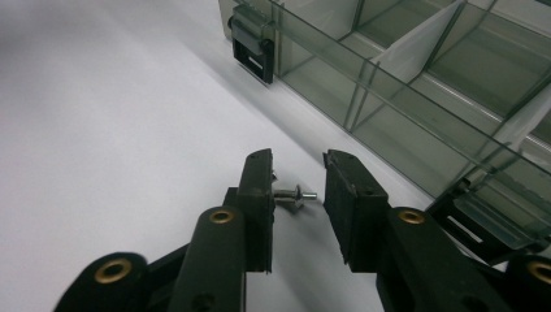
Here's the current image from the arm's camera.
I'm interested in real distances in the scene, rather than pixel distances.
The point at (156, 26) lies at a distance from the point at (133, 242) of about 0.135 metres.
Depth-wise, of the point at (133, 242) and the point at (241, 148), the nearer is the point at (133, 242).
From the camera's viewpoint, the farther of the point at (156, 26) and the point at (371, 160) is the point at (156, 26).
